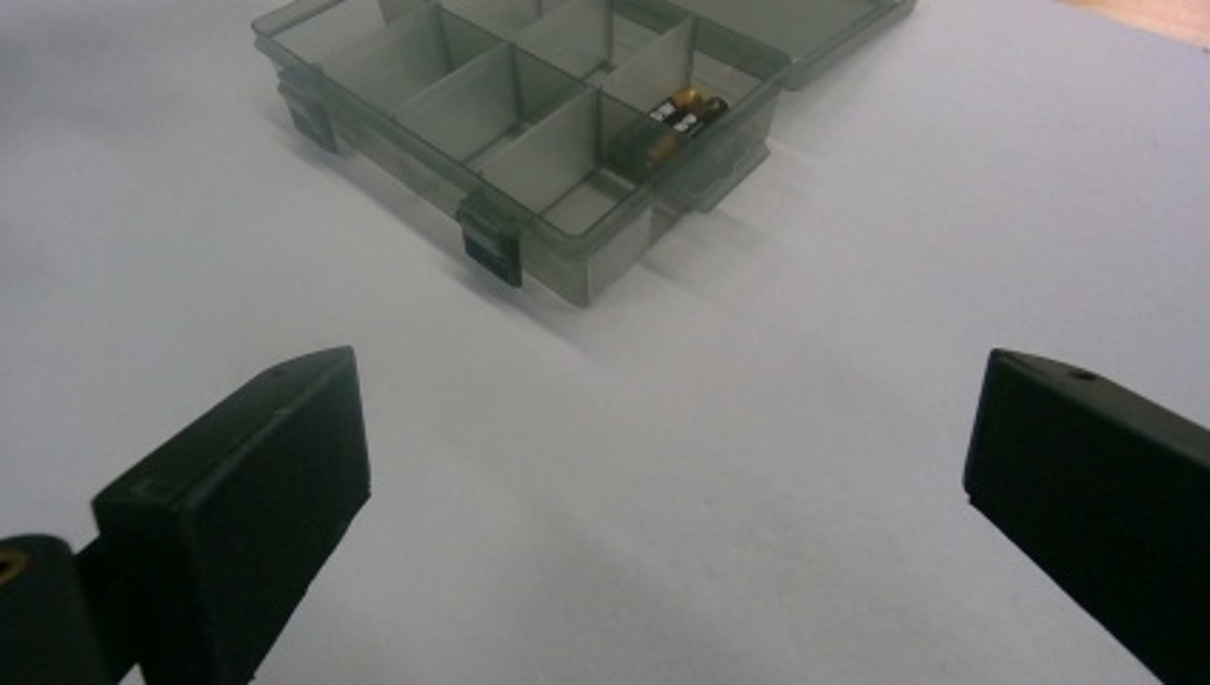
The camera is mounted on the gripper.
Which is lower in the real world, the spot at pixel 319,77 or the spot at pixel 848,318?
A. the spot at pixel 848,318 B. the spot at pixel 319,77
A.
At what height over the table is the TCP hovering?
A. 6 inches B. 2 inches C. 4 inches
C.
